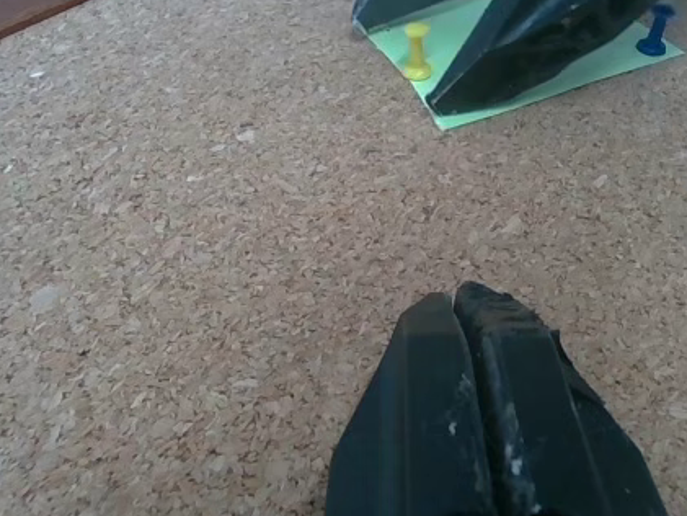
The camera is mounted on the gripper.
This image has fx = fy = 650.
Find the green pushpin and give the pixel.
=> not in frame
Can the camera see the small blue pushpin right now? Answer yes or no.
=> yes
